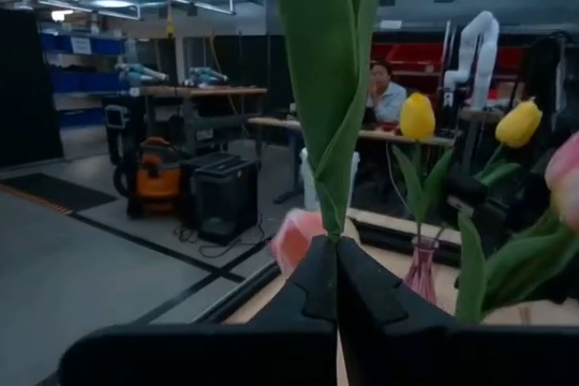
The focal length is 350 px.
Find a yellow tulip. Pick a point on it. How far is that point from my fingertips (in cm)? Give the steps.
Where the fingertips would meet: at (340, 256), depth ≈ 11.0 cm
Yellow tulip: at (418, 122), depth ≈ 35.5 cm
Forward = object depth − fingertip depth = 35.5 − 11.0 = 24.5 cm
Right of the fingertips ≈ 10.3 cm
Down from the fingertips ≈ -9.4 cm
Total distance = √(forward² + right² + down²) = √(24.5² + 10.3² + (-9.4)²) = 28.2 cm
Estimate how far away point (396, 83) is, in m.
3.297
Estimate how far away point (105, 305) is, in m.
1.785
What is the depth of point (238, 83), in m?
4.277
